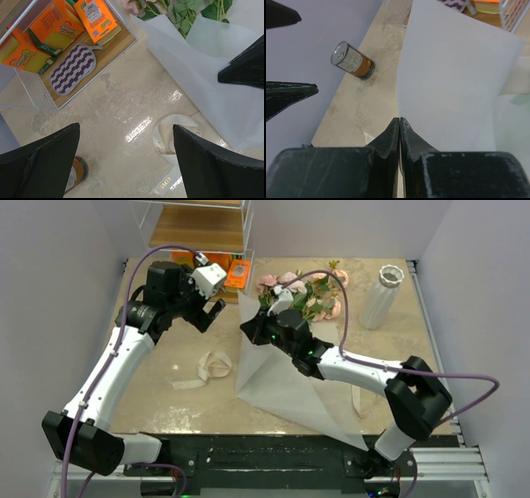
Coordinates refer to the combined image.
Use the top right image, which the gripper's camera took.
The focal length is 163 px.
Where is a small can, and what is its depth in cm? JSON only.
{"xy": [352, 60], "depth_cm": 44.8}
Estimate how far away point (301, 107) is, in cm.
56.9
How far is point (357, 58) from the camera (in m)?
0.456
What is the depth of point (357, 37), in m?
0.629
